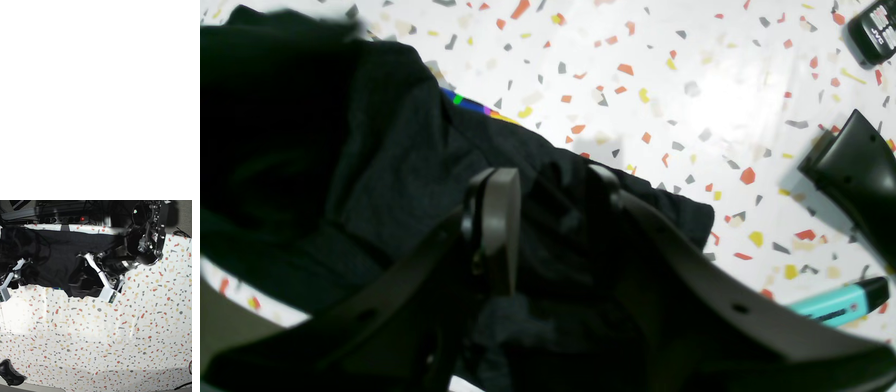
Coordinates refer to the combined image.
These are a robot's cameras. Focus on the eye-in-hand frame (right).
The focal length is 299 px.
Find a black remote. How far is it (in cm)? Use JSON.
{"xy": [875, 27], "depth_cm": 25.9}
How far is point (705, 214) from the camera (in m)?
0.244
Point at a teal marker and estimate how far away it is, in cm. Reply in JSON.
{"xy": [833, 305], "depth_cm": 24.6}
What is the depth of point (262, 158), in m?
0.221
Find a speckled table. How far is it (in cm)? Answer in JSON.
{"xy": [689, 99], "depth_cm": 25.2}
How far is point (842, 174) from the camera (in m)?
0.239
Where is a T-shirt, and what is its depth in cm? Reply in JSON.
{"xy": [408, 164], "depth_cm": 20.1}
